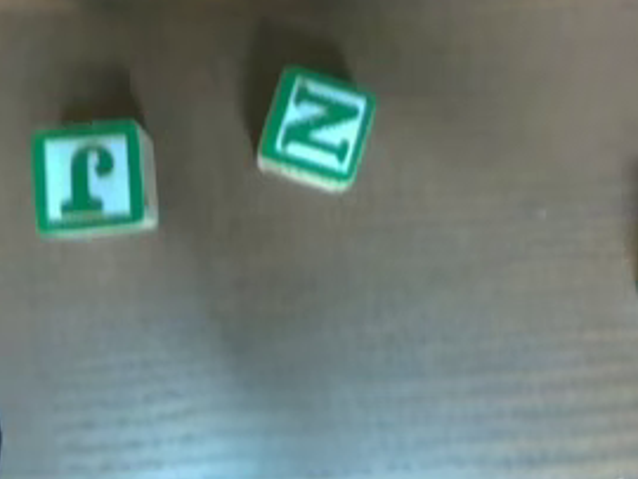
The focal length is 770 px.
Query: After a 90-degree counterclockwise rotation of the image, is the green cube seen at column 317, row 128 positioned above or below the plain-sided cube seen at column 90, row 159?
Result: Above
Query: The arm nudges the green cube seen at column 317, row 128 directly toward the plain-sided cube seen at column 90, row 159. In which image direction does the green cube seen at column 317, row 128 move, left or right?
Result: Left
